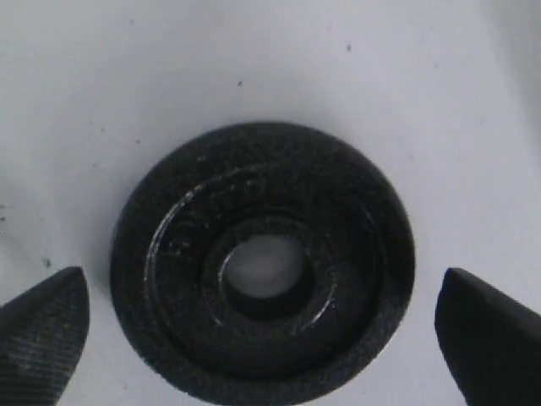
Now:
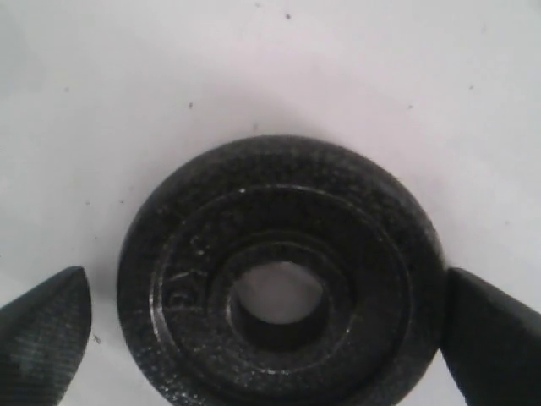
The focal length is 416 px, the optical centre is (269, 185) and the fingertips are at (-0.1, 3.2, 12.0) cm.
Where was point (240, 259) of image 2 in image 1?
[234, 232]
